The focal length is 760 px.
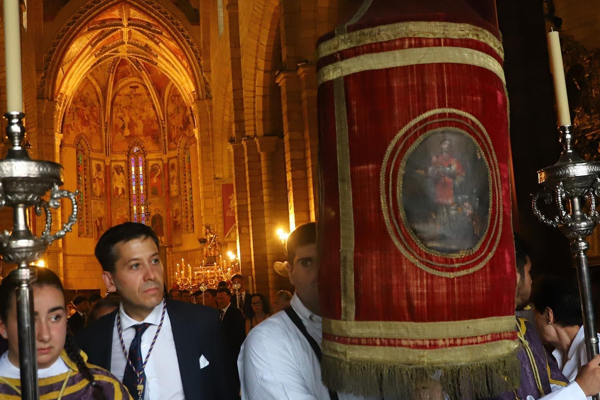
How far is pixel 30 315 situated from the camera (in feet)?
5.11

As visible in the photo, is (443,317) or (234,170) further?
(234,170)

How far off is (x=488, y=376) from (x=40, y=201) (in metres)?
1.04

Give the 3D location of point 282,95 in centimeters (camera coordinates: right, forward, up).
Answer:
(-29, 1320, 180)

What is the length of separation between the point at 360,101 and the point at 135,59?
106 feet

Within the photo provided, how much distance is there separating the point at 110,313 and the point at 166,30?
2458 centimetres

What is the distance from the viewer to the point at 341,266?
176 cm

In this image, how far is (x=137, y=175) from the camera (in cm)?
3429

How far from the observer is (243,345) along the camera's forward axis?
7.88 ft

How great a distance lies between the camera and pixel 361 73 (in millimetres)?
1754

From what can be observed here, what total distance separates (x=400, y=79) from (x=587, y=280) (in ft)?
2.88

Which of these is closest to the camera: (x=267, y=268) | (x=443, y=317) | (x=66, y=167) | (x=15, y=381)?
(x=443, y=317)

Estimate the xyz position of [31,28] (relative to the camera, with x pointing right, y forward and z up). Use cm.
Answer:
(-771, 2214, 493)

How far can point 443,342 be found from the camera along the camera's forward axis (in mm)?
1660

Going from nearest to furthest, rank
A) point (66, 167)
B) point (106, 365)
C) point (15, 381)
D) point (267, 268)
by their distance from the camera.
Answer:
point (15, 381)
point (106, 365)
point (267, 268)
point (66, 167)

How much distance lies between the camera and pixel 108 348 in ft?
9.19

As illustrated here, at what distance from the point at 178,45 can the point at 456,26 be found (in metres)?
25.8

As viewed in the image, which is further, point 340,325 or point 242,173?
point 242,173

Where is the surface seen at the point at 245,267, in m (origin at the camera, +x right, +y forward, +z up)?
(-1.28, 17.71, -1.57)

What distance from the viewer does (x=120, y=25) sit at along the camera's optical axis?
92.7 feet

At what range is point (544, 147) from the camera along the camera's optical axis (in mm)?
6773

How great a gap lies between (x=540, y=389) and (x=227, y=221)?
22482 mm

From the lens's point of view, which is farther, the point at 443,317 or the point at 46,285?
the point at 46,285
